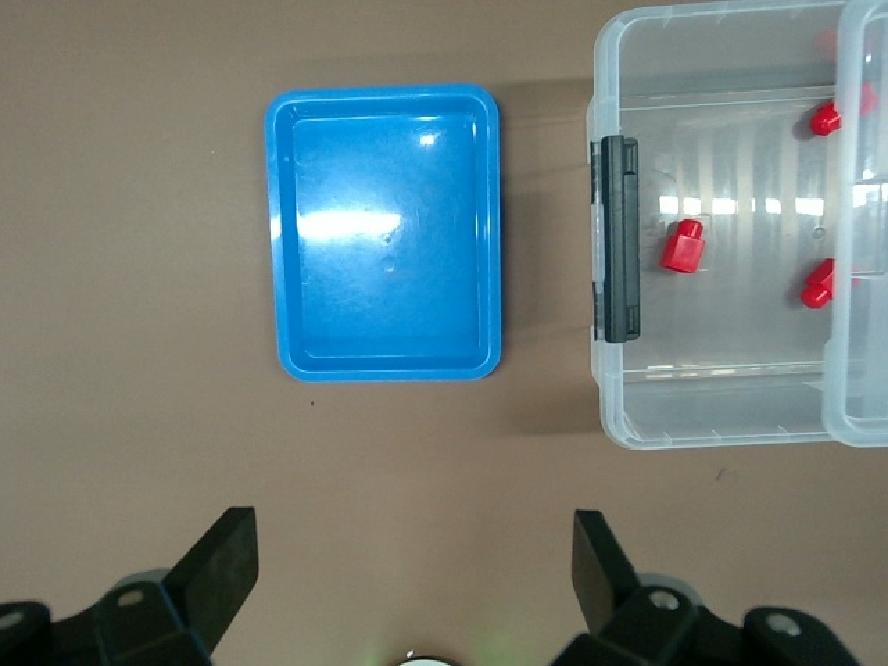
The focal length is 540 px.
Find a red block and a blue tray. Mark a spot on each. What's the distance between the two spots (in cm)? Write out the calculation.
Red block: pixel (683, 253), depth ≈ 59.9 cm
Blue tray: pixel (383, 174), depth ≈ 63.5 cm
Offset across the image ≈ 35.3 cm
Depth offset = 63.5 - 59.9 = 3.6 cm
Distance = sqrt(offset across the image^2 + depth offset^2) = sqrt(35.3^2 + 3.6^2) = 35.5 cm
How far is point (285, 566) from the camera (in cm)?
71.5
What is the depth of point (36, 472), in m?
0.70
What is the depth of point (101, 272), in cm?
66.3
